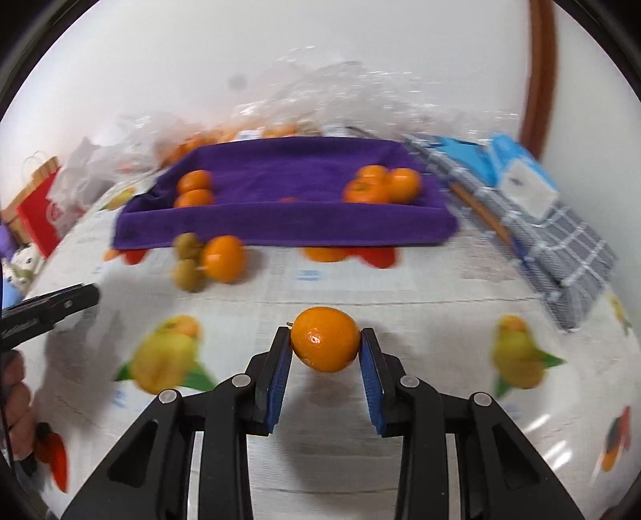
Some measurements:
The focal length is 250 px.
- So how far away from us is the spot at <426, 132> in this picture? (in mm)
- 395 mm.
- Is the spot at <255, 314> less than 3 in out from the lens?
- No.
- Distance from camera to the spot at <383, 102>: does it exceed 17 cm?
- Yes.
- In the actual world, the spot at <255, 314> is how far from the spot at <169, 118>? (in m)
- 0.42 m.
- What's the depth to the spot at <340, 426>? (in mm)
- 108 mm.
